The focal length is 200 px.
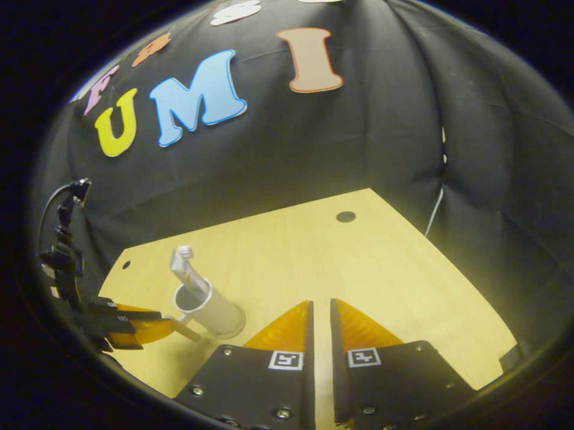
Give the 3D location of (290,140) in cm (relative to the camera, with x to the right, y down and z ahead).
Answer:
(0.5, -26.2, 55.7)

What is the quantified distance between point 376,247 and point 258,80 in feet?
2.003

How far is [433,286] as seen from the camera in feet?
0.803

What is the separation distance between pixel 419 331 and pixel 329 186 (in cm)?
57.1

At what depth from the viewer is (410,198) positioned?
0.592 meters

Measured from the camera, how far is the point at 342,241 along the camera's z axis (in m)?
0.445

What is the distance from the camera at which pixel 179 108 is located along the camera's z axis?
18.23 inches

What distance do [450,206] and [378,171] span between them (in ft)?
0.978

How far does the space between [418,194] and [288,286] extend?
57.4 cm

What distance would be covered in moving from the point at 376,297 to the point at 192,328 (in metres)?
0.378

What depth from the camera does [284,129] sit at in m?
0.533

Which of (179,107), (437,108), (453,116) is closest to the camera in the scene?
(453,116)

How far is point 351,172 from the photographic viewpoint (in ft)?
2.068

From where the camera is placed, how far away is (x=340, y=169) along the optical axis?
62.3 centimetres

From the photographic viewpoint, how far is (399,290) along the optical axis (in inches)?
10.65

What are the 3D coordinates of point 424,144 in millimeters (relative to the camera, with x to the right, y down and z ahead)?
(432, -270, 462)

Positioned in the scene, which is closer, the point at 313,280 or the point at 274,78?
the point at 313,280

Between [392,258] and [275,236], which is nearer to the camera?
[392,258]

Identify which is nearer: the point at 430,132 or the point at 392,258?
the point at 392,258

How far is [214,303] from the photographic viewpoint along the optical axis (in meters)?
0.249

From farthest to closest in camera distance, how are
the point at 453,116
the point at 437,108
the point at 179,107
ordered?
the point at 179,107
the point at 437,108
the point at 453,116

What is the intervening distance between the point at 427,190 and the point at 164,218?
104.2 centimetres

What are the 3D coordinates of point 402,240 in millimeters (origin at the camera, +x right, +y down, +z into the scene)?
(264, 66, 380)
